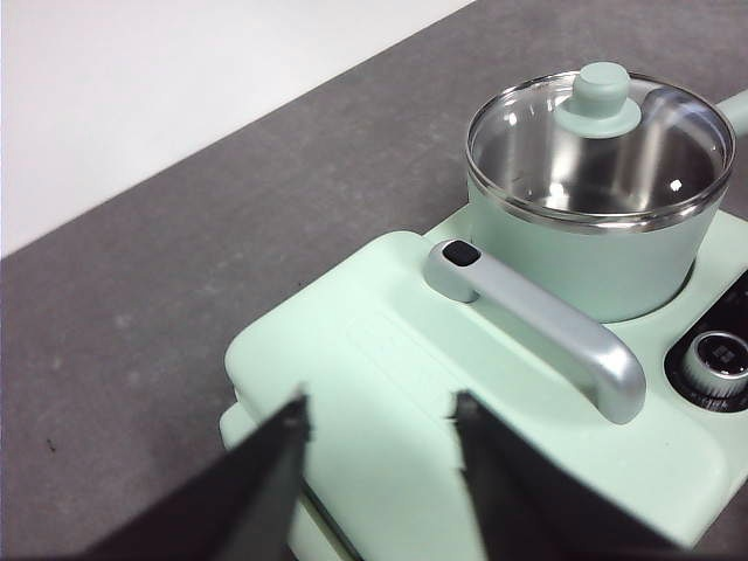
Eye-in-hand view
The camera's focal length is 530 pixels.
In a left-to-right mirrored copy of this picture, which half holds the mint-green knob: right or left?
Left.
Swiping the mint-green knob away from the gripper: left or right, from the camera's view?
Right.
